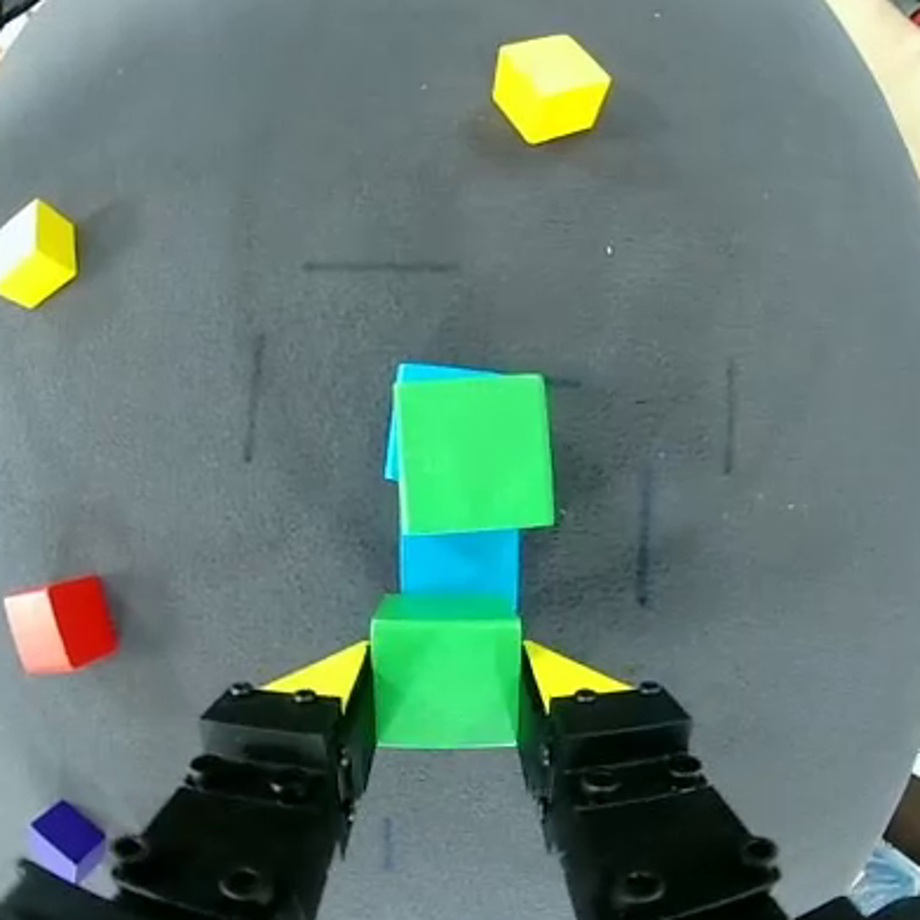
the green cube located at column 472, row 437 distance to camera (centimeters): 9.4
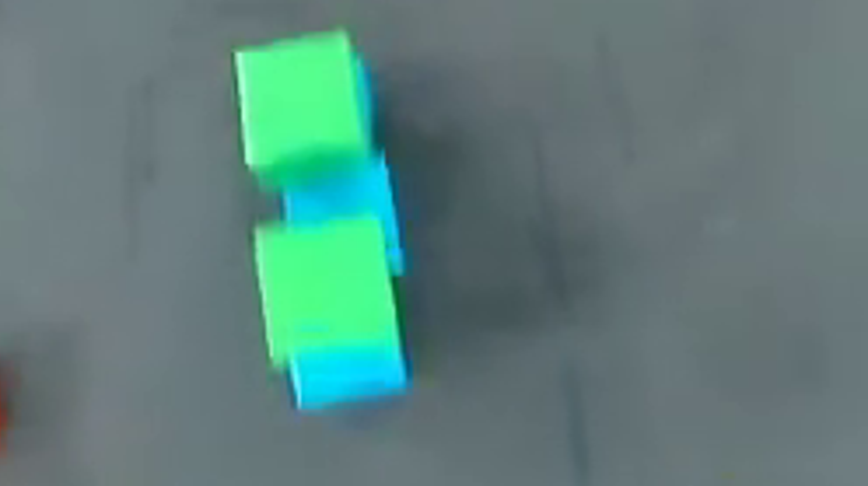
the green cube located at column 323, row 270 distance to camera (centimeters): 16.7
